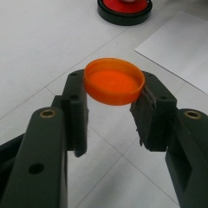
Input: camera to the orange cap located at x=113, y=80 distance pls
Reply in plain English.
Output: The orange cap located at x=113, y=80 sits 10.2 centimetres from the camera.
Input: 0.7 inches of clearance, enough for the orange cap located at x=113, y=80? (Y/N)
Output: N
